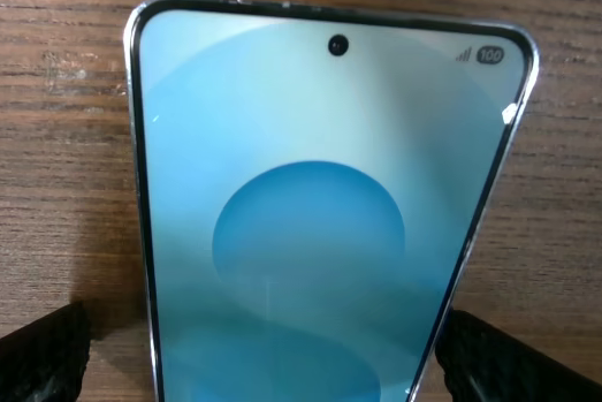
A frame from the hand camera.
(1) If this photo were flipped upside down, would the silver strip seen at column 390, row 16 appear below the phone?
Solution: Yes
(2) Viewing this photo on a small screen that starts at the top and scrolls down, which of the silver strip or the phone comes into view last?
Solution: The phone
